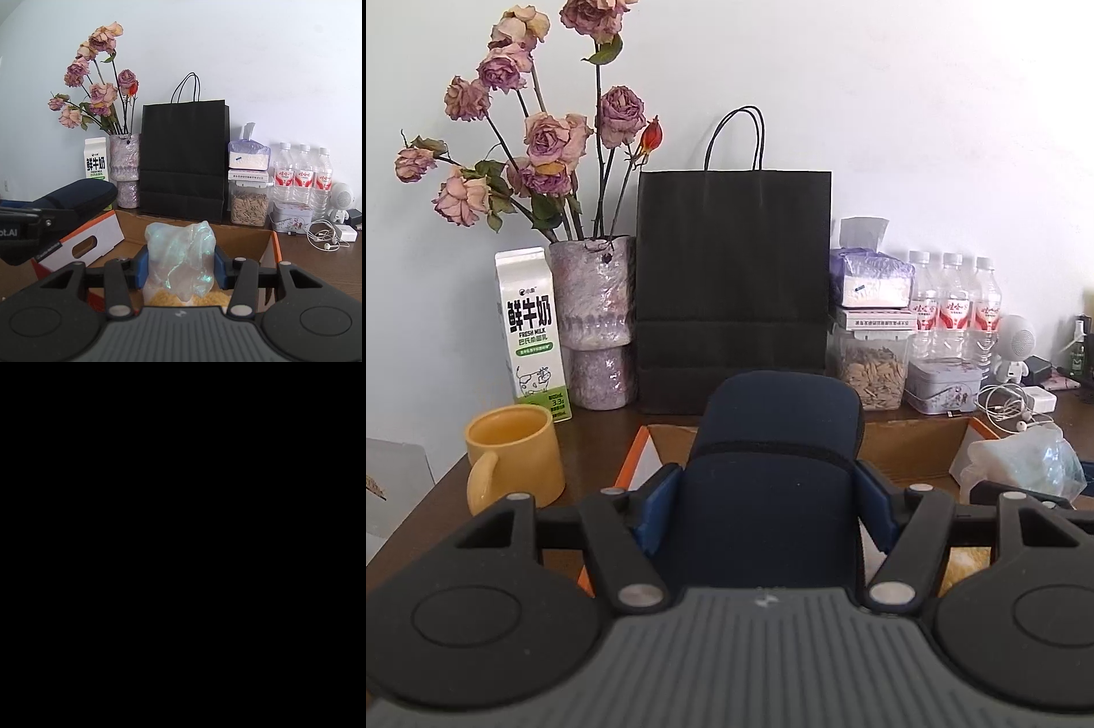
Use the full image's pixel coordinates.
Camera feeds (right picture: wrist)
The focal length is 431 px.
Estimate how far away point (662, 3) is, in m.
0.503
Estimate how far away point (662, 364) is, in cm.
57.4
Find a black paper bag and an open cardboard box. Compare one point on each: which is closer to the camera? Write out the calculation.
Black paper bag: at (733, 291), depth ≈ 55.3 cm
Open cardboard box: at (909, 449), depth ≈ 41.3 cm
Compare the depths: 41.3 < 55.3
Closer: open cardboard box
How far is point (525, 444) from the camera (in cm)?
33.6
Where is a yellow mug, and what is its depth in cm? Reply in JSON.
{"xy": [512, 461], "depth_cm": 32.8}
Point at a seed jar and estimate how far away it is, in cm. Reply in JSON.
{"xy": [872, 369], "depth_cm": 58.4}
